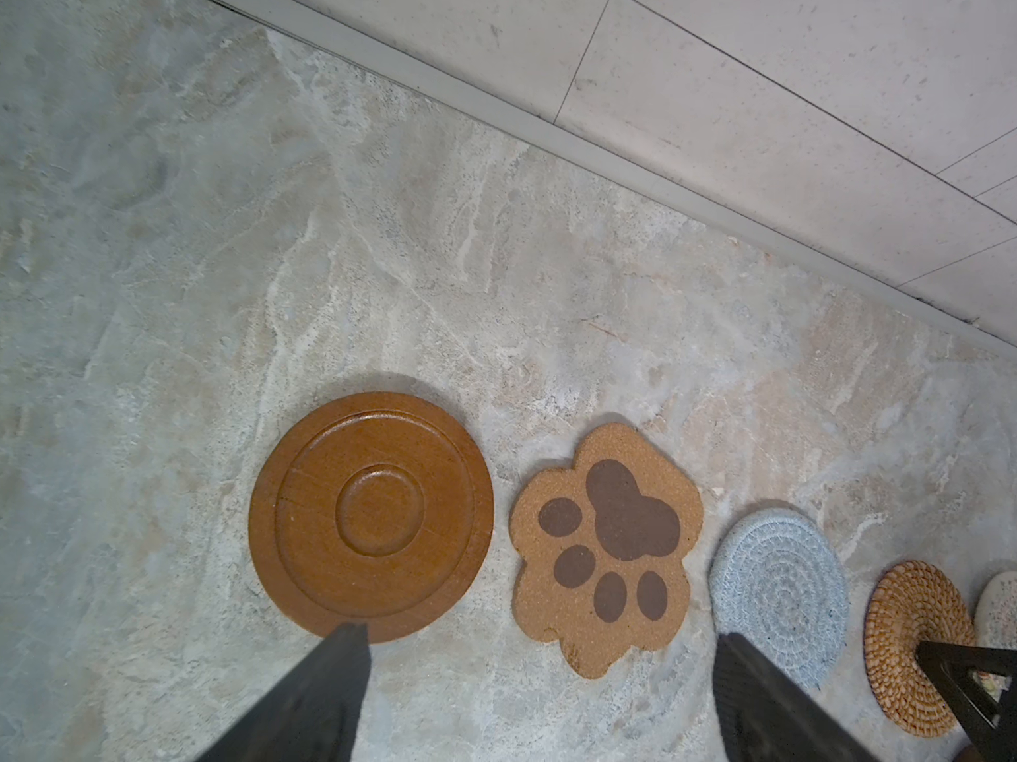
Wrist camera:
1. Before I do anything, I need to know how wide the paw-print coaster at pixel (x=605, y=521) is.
11.8 centimeters
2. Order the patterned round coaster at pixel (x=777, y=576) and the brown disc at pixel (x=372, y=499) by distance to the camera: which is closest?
the brown disc
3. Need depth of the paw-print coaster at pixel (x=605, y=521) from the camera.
25.2 centimeters
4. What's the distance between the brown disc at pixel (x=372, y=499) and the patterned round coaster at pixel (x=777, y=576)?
24.9 centimeters
